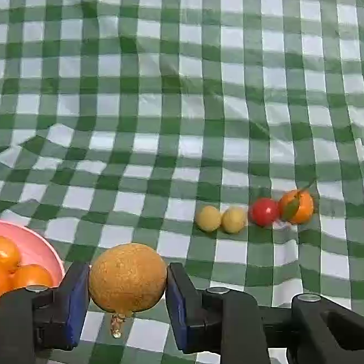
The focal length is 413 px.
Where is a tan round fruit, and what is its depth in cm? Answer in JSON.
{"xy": [127, 277], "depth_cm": 13.2}
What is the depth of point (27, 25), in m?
0.60
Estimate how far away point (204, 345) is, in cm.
9.6
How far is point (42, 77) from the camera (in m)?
0.61
